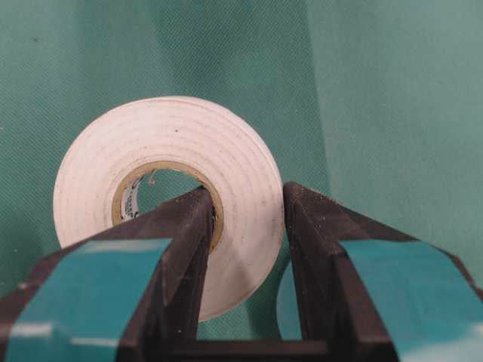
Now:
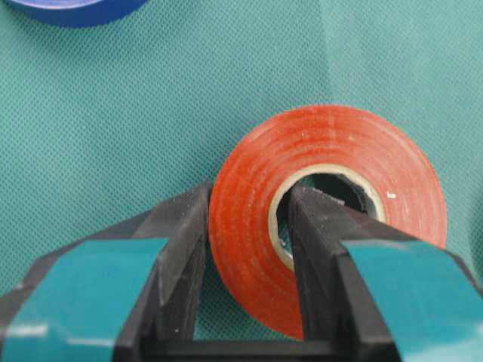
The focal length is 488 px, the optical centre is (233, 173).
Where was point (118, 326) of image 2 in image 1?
on the gripper
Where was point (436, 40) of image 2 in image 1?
out of view
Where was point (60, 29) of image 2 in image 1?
out of view
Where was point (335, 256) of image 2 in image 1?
on the gripper
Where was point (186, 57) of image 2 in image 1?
out of view
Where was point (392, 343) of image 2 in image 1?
on the gripper
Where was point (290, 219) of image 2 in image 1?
on the gripper
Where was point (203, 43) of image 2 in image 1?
out of view
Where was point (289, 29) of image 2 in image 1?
out of view
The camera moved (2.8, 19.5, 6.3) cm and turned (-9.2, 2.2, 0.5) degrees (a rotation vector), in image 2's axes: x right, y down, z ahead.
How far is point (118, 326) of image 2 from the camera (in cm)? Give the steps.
In image 1: it moves with the camera, so can't triangulate
Depth ≈ 7.0 cm
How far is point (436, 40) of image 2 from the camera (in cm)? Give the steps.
In image 1: out of view, so can't triangulate
Depth ≈ 17.1 cm
